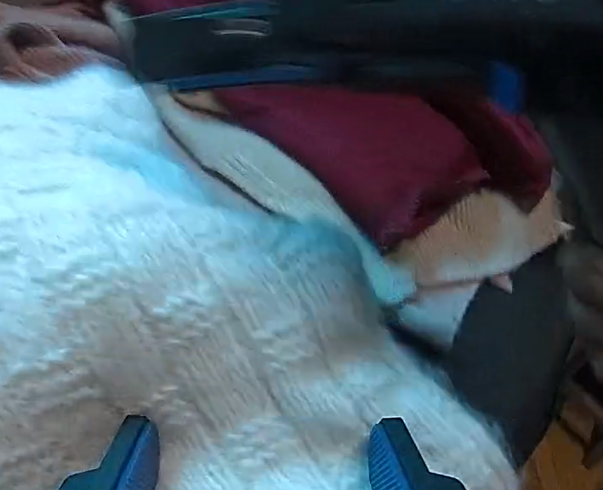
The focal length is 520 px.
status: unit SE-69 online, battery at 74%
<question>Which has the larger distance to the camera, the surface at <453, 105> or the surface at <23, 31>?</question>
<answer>surface at <453, 105></answer>
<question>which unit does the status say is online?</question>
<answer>SE-69</answer>
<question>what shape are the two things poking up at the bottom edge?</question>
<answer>tapered, like wedges</answer>
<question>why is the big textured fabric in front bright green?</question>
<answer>it isn't green, it's white</answer>
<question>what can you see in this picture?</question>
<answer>white knit fabric, maroon cloth, peach cloth, black and blue gripper parts</answer>
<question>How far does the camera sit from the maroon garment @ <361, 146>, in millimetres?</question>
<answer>366</answer>
